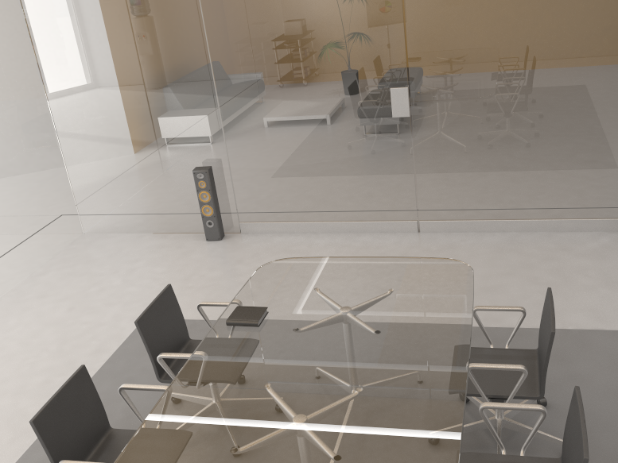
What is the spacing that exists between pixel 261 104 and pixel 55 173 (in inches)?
86.3

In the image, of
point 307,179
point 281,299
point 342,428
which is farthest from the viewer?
point 307,179

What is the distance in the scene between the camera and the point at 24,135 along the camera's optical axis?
255 inches

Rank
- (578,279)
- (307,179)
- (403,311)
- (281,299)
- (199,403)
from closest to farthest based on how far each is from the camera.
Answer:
(199,403)
(403,311)
(281,299)
(578,279)
(307,179)

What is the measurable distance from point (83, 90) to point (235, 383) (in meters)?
4.25

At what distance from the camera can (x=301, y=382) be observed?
3.22 m

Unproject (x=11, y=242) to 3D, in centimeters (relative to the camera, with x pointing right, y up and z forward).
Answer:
(-259, -10, 631)

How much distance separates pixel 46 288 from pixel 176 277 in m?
1.14

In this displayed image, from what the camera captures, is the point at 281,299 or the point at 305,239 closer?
the point at 281,299

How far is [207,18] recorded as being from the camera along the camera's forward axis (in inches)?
236

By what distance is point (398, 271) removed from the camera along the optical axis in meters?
4.10

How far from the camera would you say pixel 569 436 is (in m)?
2.80

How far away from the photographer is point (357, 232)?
6462 millimetres

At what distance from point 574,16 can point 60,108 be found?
463cm

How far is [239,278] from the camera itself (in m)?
5.92

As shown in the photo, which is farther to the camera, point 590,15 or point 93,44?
point 93,44

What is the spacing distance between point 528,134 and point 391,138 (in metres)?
1.14

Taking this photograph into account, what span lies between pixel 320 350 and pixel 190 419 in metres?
0.71

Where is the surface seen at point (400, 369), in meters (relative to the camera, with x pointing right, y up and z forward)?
(0.42, -0.63, 3.21)

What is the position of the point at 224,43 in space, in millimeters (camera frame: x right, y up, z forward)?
(-718, 1610, 6050)

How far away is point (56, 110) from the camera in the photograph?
22.2ft

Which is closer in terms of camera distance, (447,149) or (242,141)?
(447,149)

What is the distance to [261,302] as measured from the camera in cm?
397
